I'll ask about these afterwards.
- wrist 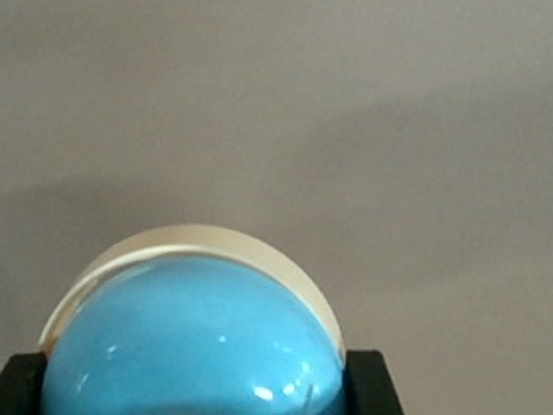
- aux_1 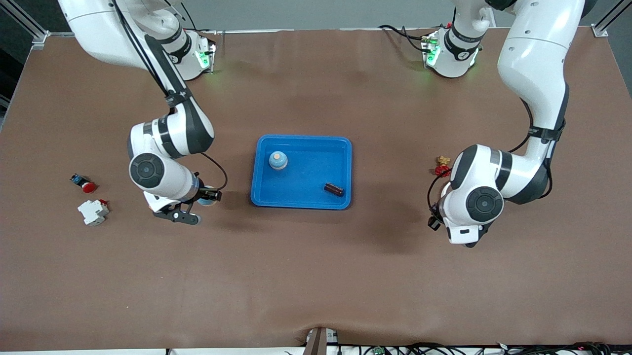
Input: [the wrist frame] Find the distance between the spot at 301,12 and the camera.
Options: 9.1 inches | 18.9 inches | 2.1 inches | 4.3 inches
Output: 9.1 inches
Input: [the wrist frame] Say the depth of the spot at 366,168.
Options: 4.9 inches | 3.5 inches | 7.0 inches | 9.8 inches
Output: 9.8 inches
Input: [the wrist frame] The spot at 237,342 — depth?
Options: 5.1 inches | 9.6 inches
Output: 5.1 inches
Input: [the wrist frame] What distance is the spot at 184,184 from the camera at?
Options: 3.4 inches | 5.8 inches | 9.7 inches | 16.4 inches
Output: 9.7 inches
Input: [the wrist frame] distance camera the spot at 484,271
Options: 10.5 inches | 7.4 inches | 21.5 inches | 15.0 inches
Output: 10.5 inches
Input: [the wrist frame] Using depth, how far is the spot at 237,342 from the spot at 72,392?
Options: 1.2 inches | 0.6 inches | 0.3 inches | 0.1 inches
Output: 1.2 inches
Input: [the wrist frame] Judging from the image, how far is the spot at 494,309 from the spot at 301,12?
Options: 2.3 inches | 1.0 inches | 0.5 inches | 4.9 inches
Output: 4.9 inches
